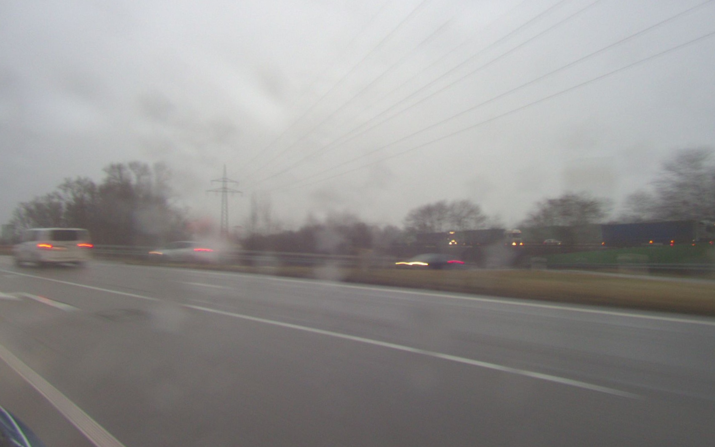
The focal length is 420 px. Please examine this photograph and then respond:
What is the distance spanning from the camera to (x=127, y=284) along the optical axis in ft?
43.6

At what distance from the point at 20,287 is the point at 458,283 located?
43.2 ft

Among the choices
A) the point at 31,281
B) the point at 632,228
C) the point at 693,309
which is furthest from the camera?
the point at 632,228

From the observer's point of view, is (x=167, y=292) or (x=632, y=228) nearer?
(x=167, y=292)

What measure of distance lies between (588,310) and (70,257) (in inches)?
788

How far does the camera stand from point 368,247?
123ft

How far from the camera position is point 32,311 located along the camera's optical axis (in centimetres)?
855

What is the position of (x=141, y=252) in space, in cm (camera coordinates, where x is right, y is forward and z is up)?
(-2087, 4038, -274)

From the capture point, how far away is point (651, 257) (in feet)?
96.4

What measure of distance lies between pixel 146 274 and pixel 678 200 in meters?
33.9

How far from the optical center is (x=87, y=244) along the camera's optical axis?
62.4 feet

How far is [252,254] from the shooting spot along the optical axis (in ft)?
105

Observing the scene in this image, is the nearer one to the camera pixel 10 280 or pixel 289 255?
pixel 10 280

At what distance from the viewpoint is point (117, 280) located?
14.5m

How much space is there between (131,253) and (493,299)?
39.6 meters

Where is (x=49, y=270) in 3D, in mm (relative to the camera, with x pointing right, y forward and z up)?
(-13382, 18173, -1994)

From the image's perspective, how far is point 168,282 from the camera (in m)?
13.6

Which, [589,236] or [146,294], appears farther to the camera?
[146,294]

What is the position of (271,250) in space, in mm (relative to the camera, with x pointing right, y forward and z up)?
(-7730, 37662, -2350)

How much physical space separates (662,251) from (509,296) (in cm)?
2495

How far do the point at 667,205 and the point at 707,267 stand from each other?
9.90 metres

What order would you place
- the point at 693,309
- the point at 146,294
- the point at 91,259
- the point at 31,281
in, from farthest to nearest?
the point at 91,259
the point at 31,281
the point at 146,294
the point at 693,309

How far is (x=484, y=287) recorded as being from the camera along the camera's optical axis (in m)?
10.8
